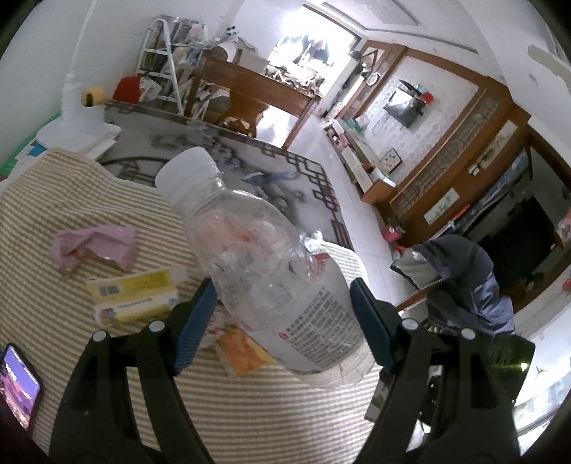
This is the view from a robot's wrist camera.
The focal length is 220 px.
How far do you reckon the dark jacket at x=464, y=282 is from the striped tablecloth at x=250, y=410?
(A) 36.1 centimeters (B) 70.2 centimeters

B

How far do you reckon the grey patterned rug at x=250, y=161 is from the orange packet at x=243, y=352?
(A) 70.1 centimeters (B) 46.3 centimeters (C) 106.1 centimeters

B

How far do you reckon the crumpled pink wrapper at x=96, y=246 is from the spot at pixel x=127, y=67?
(A) 15.2 centimeters (B) 27.3 centimeters (C) 88.6 centimeters (D) 49.2 centimeters

C

How far do you reckon the wooden bench at x=251, y=94 is from the flat yellow box at x=132, y=296?
(A) 131.1 centimeters (B) 268.4 centimeters (C) 64.0 centimeters

C

How far do you reckon the spot at pixel x=116, y=181 is from the spot at pixel x=335, y=223?
(A) 51.4 centimeters (B) 27.6 centimeters (C) 95.6 centimeters (D) 177.7 centimeters

A

How far do you reckon the spot at pixel x=355, y=396 is from the spot at pixel x=233, y=240?
(A) 168.1 centimeters (B) 35.4 centimeters (C) 77.1 centimeters (D) 16.2 centimeters

B

